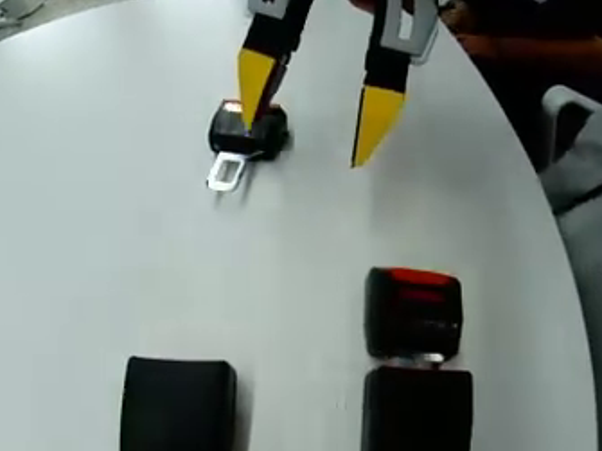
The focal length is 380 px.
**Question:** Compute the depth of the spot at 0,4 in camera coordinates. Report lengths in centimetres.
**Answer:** 240.0

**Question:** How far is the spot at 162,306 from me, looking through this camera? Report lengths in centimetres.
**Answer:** 19.6

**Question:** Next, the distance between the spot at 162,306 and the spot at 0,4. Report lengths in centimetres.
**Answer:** 415.1

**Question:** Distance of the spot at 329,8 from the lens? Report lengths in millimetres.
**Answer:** 447

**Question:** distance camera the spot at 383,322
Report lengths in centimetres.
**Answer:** 17.7

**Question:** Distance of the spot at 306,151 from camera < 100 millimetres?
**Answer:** No.

